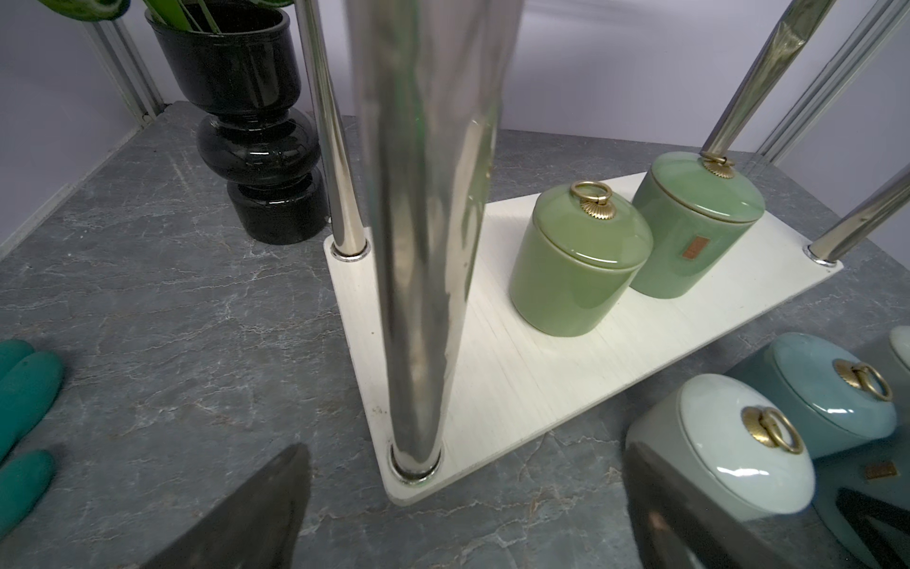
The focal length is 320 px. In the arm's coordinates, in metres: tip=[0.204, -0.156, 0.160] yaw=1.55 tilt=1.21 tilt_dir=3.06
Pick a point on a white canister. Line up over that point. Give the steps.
White canister: at (715, 429)
Spot straight below the gripper: (423, 530)
Gap right in the image ~ 0.158 m
Gap up in the image ~ 0.036 m
Image right, in the arm's axes = (cos(yaw), sin(yaw)) = (cos(1.55), sin(1.55)) = (0.021, 1.000)
Image up, in the arm's axes = (-sin(yaw), cos(yaw)) = (-1.000, 0.021)
Move = gap right * image right + gap up * image up = 0.158 * (0.021, 1.000) + 0.036 * (-1.000, 0.021) = (-0.033, 0.159) m
Goal = tip + move = (0.204, -0.156) + (-0.033, 0.159) = (0.171, 0.003) m
Distance to move = sqrt((-0.033)**2 + 0.159**2) = 0.162 m
Lined up before the move (within 0.02 m)? 0.162 >= 0.02, so no
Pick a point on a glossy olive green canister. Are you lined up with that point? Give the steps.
Glossy olive green canister: at (583, 253)
Spot straight below the gripper: (423, 530)
Gap right in the image ~ 0.072 m
Gap up in the image ~ 0.105 m
Image right, in the arm's axes = (cos(yaw), sin(yaw)) = (cos(1.55), sin(1.55)) = (0.021, 1.000)
Image up, in the arm's axes = (-sin(yaw), cos(yaw)) = (-1.000, 0.021)
Move = gap right * image right + gap up * image up = 0.072 * (0.021, 1.000) + 0.105 * (-1.000, 0.021) = (-0.103, 0.074) m
Goal = tip + move = (0.204, -0.156) + (-0.103, 0.074) = (0.101, -0.082) m
Distance to move = sqrt((-0.103)**2 + 0.074**2) = 0.127 m
Lined up (within 0.02 m)? 0.127 >= 0.02, so no
